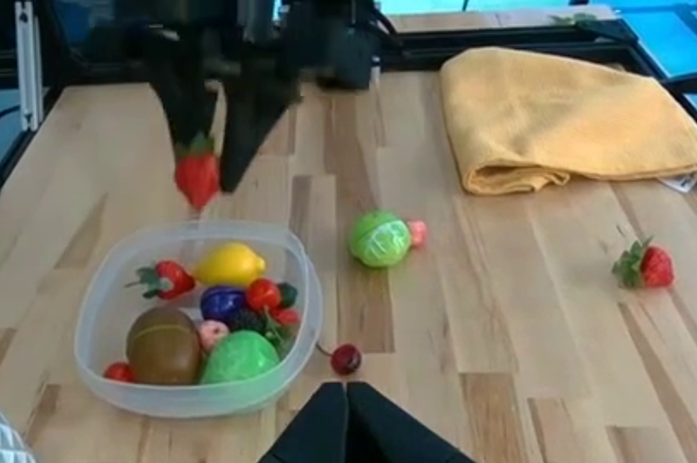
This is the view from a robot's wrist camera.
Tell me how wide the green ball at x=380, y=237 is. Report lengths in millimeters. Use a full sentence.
The green ball at x=380, y=237 has a width of 49 mm.
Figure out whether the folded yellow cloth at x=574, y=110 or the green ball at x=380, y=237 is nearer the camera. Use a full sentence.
Of the green ball at x=380, y=237 and the folded yellow cloth at x=574, y=110, nearest the camera position is the green ball.
